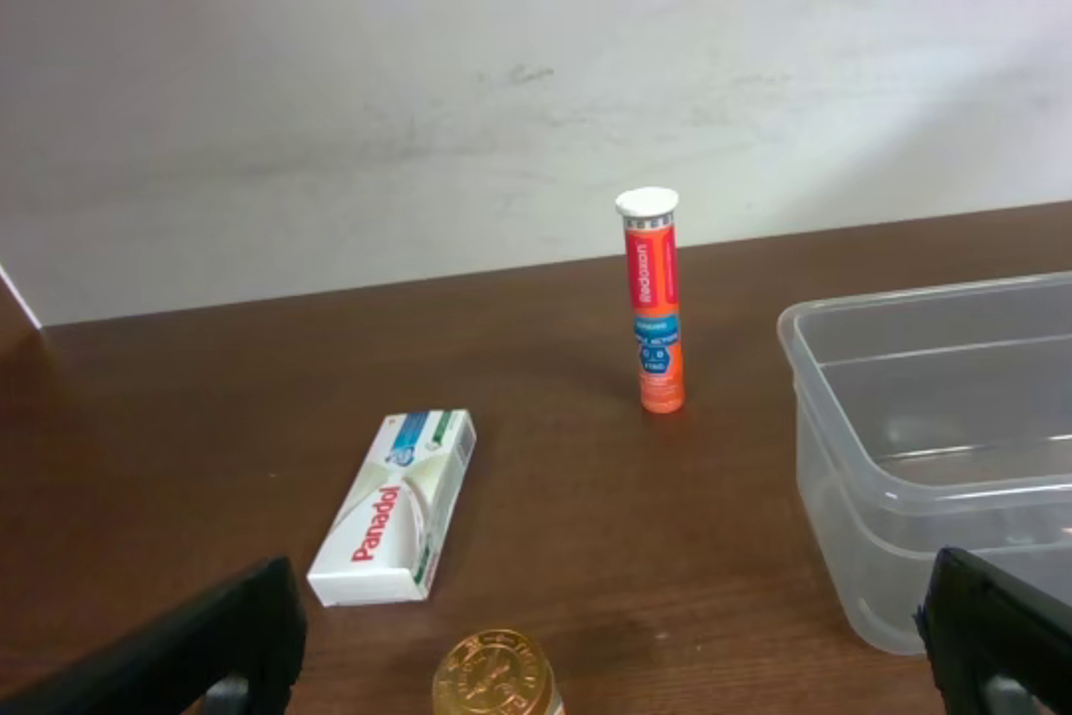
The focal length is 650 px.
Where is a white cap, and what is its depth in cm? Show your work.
Pixel: (646, 201)
Edge pixels: (616, 202), (675, 202)
Span in pixels = 675 - 616 = 59 px
True span ~ 3.1 cm
Depth = focal length * true span / span in pixels = 650 * 3.1 / 59 = 34.2 cm
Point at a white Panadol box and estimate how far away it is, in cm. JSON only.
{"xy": [376, 559], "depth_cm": 29.5}
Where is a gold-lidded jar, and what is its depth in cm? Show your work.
Pixel: (495, 678)
Edge pixels: (437, 672), (550, 672)
Span in pixels = 550 - 437 = 113 px
True span ~ 3.8 cm
Depth = focal length * true span / span in pixels = 650 * 3.8 / 113 = 21.9 cm
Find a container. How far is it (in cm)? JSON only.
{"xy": [1025, 406], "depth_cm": 34.1}
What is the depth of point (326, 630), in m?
0.29
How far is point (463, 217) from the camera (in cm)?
59.7
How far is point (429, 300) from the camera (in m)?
0.58
